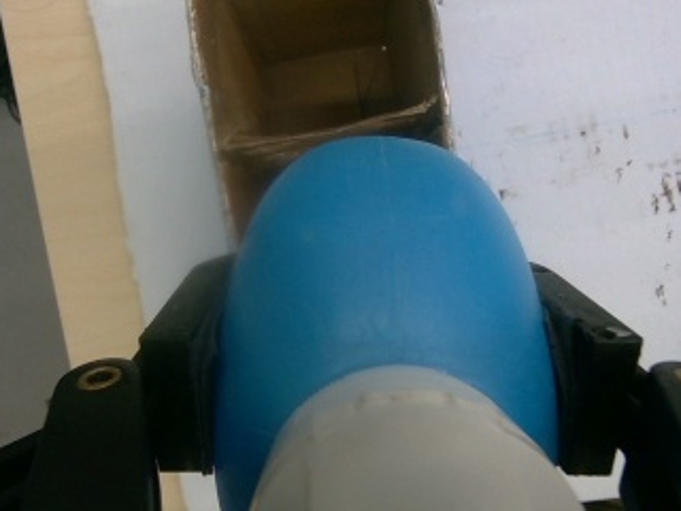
[request] The surface at [447, 128] from the blue bottle @ [381, 288], distance in cm? Number only.
[reply] 14.4
[request] How far is the surface at [635, 450] from the surface at [665, 401] in cm? Number only.
[reply] 1.2
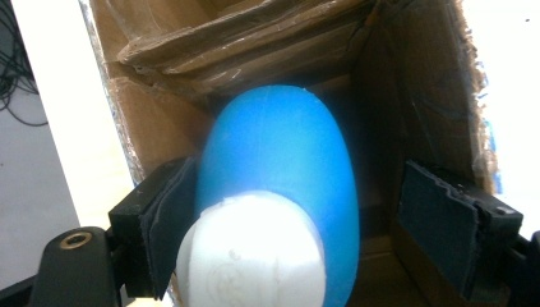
[request] The surface at [134, 204] from the surface at [167, 22], distance in cm? Number only.
[reply] 10.4
[request] How far is the surface at [1, 114] from the surface at [93, 110] in cm? Number only.
[reply] 120.7
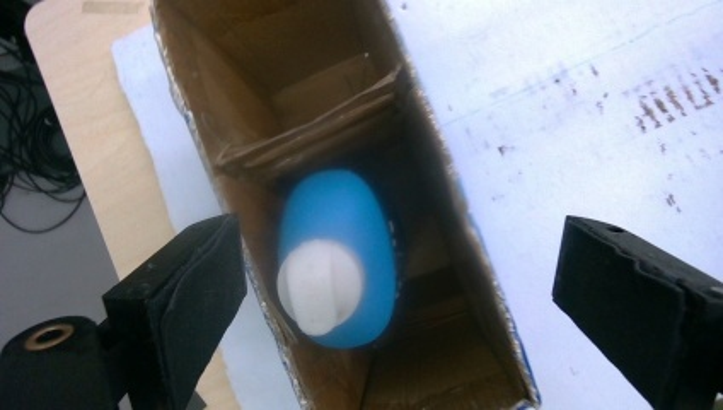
[request] The cardboard divider @ [307, 132] from the white cap @ [319, 286], distance in cm? Number only.
[reply] 8.6
[request] How far is the surface at [239, 180] from the surface at [11, 188] in cm? Number only.
[reply] 139.1
